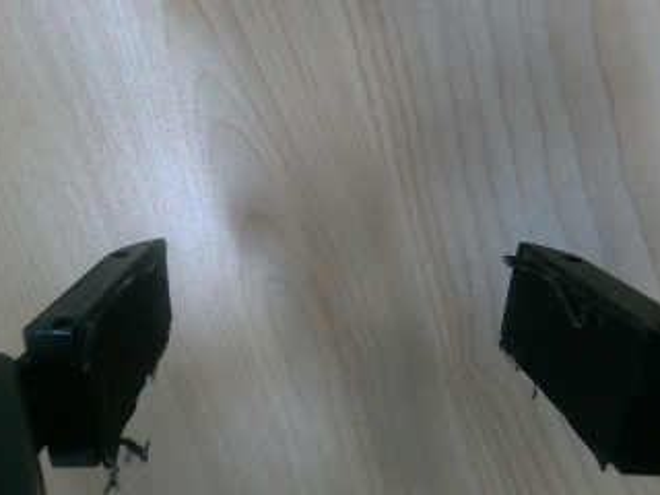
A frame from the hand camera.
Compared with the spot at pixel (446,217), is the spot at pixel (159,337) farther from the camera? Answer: Nope
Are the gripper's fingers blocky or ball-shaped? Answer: They are blocky, with flat faces and angular edges.
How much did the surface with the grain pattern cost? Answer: The photo can't show what the surface cost, so I can't tell.
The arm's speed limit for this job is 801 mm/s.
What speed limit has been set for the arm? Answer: The arm's speed limit is 801 mm/s.
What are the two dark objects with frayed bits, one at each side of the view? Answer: Gripper fingers
